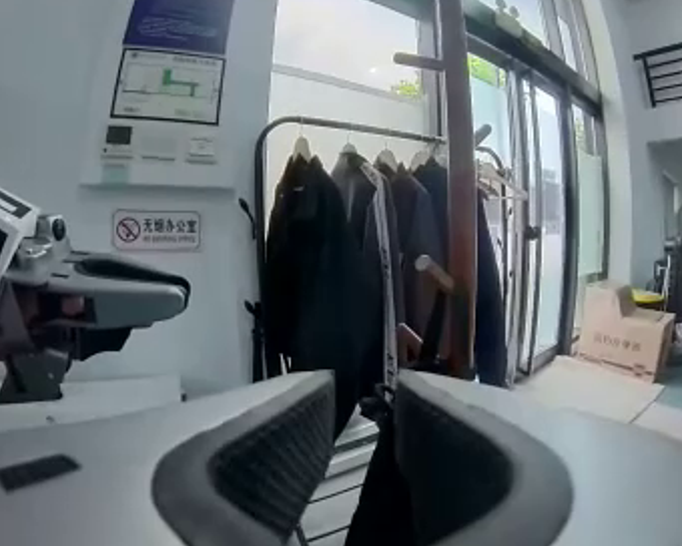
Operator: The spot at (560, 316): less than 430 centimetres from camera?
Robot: yes
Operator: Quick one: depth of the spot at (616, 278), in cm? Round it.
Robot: Estimated at 260 centimetres.
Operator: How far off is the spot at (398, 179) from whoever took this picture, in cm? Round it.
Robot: Estimated at 84 centimetres.
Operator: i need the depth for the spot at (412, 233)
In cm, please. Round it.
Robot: That's 78 centimetres.
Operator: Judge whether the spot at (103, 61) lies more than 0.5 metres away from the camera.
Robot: yes
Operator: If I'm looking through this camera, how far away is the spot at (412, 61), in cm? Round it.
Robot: I'd say 34 centimetres.
